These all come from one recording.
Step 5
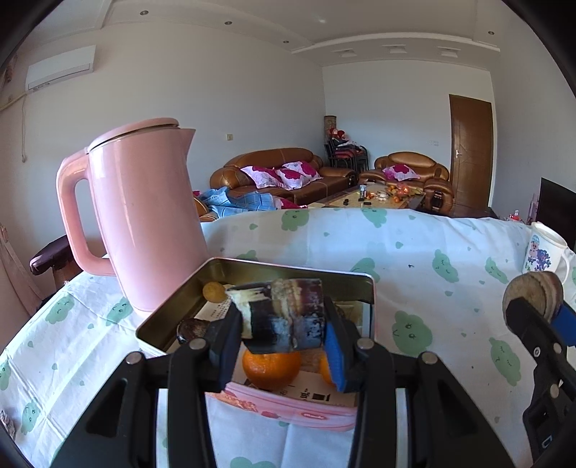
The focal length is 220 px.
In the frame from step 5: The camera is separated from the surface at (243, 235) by 0.35 m.
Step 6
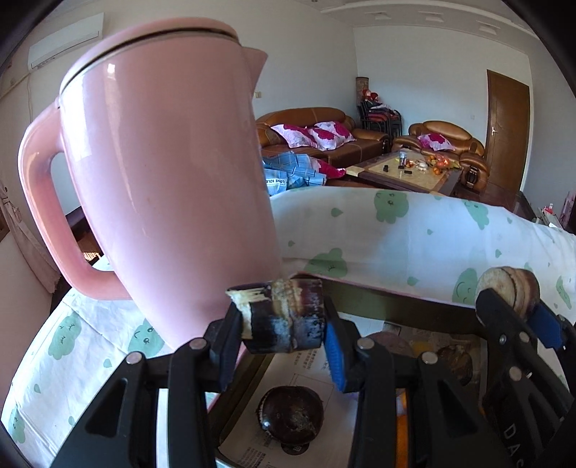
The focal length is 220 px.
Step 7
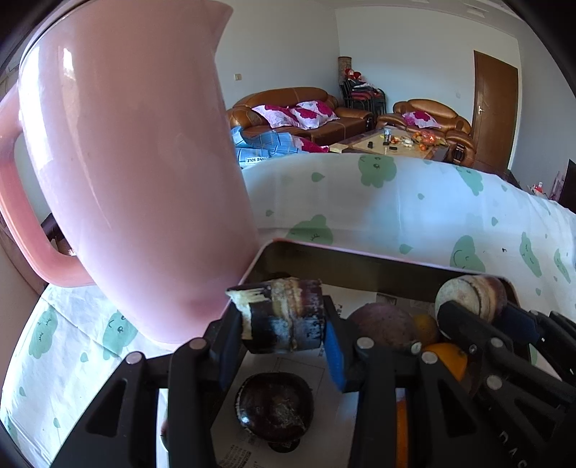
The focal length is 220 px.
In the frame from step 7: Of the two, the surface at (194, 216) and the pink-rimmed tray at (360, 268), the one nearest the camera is the surface at (194, 216).
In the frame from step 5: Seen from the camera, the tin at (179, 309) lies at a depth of 0.22 m.
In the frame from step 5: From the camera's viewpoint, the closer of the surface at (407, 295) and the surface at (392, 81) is the surface at (407, 295).
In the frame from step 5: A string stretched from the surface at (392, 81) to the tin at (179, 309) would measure 4.72 m.
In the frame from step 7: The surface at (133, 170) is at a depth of 0.07 m.
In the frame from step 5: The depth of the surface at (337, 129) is 4.04 m.
